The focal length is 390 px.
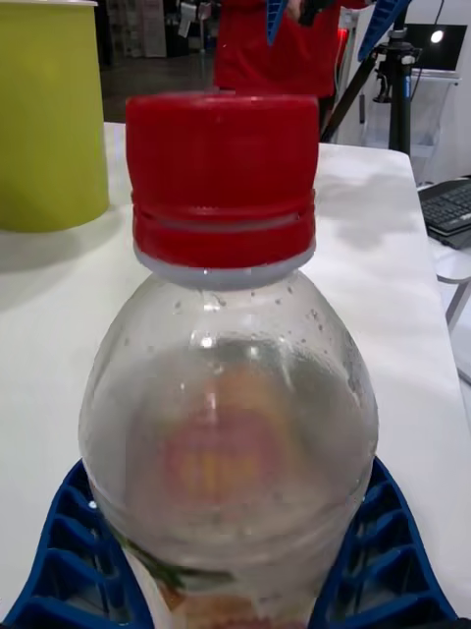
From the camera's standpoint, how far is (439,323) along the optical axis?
1.157ft

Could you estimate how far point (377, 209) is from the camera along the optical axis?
556 millimetres

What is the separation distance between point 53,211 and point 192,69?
18.555ft

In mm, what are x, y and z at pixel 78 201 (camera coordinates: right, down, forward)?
(-195, -144, 483)

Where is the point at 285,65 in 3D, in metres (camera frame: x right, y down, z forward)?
(0.185, -0.913, 1.392)

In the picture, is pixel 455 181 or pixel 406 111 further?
pixel 406 111

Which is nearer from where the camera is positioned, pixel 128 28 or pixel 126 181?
pixel 126 181

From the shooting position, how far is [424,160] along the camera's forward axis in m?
2.36

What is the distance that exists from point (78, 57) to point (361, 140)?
2.44 m

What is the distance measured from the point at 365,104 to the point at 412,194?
2136 millimetres

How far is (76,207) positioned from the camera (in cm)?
48.3

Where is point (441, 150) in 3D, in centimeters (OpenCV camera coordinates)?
(124.6, -99.7, 230.4)

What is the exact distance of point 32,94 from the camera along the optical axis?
1.267ft

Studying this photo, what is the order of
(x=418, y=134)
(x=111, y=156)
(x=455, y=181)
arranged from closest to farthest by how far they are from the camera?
(x=111, y=156) < (x=455, y=181) < (x=418, y=134)

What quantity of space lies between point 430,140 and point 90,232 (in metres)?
2.45

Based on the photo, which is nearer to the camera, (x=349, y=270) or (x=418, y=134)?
(x=349, y=270)

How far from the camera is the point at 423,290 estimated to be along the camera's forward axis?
39.6cm

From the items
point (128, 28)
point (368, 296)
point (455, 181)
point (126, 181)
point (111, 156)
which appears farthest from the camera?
point (128, 28)

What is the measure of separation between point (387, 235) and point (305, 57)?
121.1cm

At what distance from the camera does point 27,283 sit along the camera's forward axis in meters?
0.39

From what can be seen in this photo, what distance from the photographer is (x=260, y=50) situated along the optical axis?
4.494 feet

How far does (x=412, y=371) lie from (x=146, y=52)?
252.76 inches

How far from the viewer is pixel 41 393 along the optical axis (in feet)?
0.90
